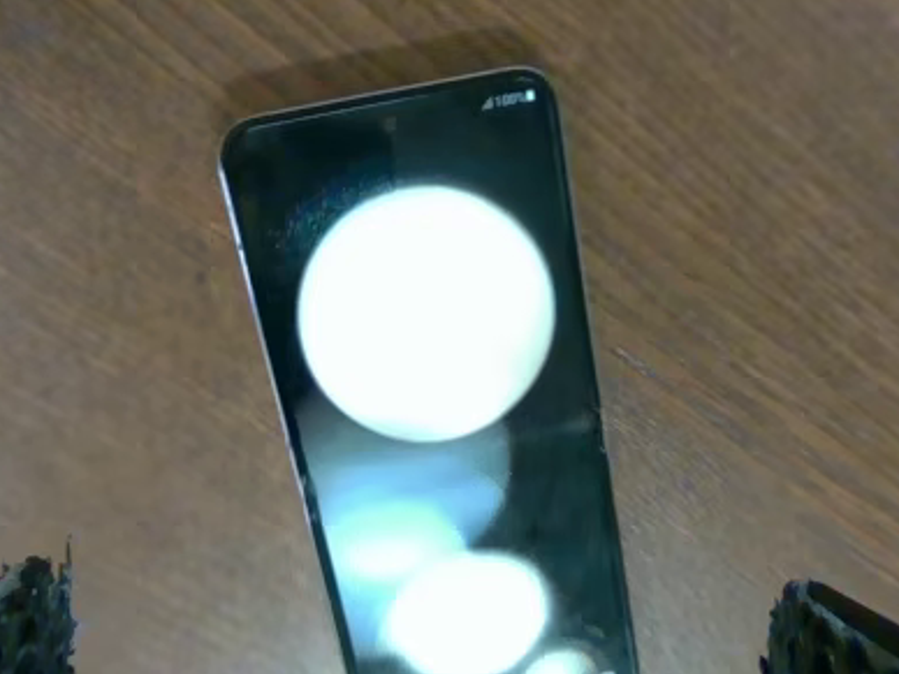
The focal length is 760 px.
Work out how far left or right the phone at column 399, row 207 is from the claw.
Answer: left 0.8 centimeters
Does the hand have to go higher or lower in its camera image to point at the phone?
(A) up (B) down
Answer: (A) up
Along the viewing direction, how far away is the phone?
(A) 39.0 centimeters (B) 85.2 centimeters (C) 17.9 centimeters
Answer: (C) 17.9 centimeters
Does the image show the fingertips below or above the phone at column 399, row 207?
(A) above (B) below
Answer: (B) below
